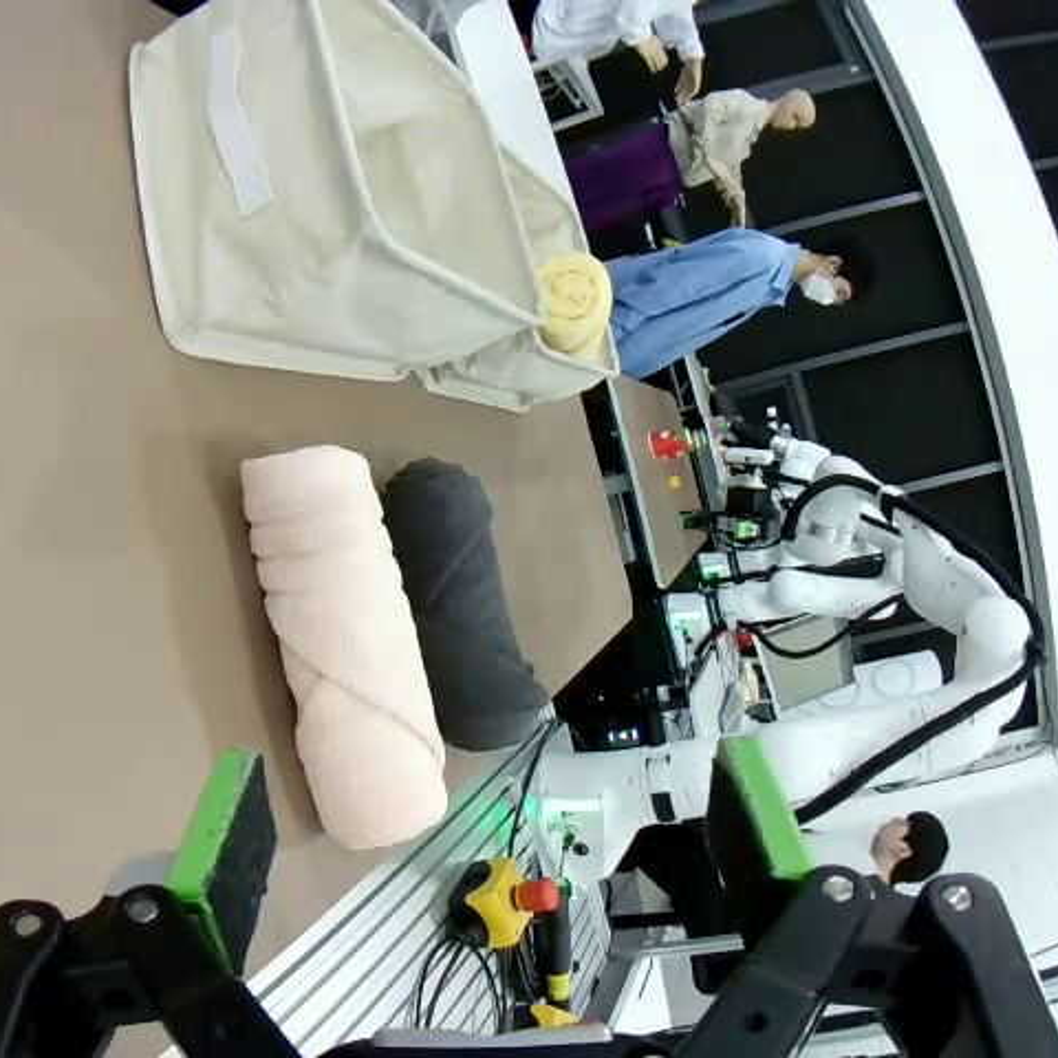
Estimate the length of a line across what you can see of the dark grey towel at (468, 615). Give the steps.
Real size ≈ 20.8 cm
Edge pixels: (426, 458), (503, 746)
Size in the image = √((503 − 426)² + (746 − 458)²) = 298 px
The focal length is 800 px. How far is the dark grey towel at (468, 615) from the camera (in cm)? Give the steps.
Distance = focal length × real size / size in the image = 800 × 20.8 / 298 = 55.8 cm
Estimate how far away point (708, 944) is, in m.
1.137
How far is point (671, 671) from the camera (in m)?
2.023
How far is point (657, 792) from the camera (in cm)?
100.2
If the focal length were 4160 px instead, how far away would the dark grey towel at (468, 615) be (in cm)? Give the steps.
Distance = focal length × real size / size in the image = 4160 × 20.8 / 298 = 290.4 cm
